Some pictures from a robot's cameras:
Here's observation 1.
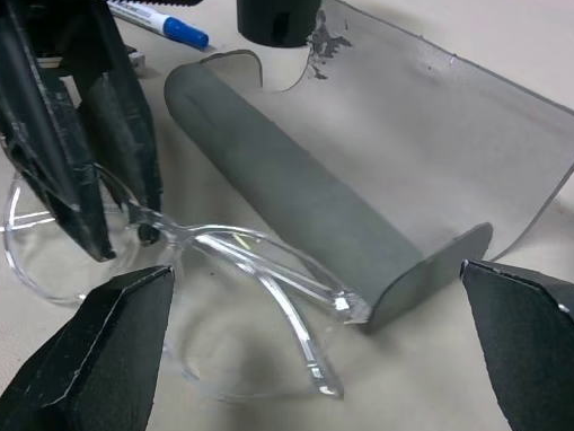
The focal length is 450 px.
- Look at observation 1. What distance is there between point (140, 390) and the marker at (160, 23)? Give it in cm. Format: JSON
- {"value_cm": 26.6}
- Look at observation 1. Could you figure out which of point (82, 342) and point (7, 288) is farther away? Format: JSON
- {"value": "point (7, 288)"}
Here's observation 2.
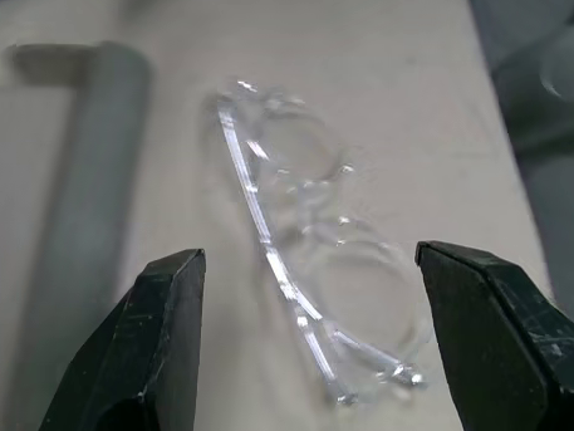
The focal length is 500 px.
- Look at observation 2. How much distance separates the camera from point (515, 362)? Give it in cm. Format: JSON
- {"value_cm": 6.8}
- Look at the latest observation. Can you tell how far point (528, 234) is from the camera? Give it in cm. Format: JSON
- {"value_cm": 18.9}
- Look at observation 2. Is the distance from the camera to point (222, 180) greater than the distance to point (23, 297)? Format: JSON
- {"value": true}
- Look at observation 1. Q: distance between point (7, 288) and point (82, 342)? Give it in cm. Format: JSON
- {"value_cm": 9.4}
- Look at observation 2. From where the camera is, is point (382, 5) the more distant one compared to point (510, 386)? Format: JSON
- {"value": true}
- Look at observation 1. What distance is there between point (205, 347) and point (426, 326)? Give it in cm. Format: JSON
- {"value_cm": 7.1}
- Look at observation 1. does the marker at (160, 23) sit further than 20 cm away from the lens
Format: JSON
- {"value": true}
